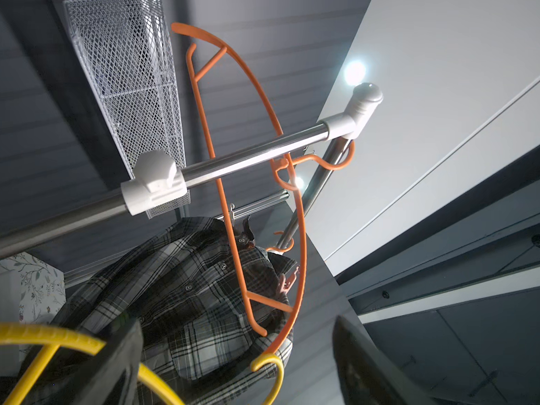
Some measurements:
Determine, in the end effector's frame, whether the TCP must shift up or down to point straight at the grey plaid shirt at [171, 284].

Down.

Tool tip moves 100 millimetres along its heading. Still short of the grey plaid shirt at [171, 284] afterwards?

Yes.

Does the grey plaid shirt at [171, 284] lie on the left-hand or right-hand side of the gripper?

Left.

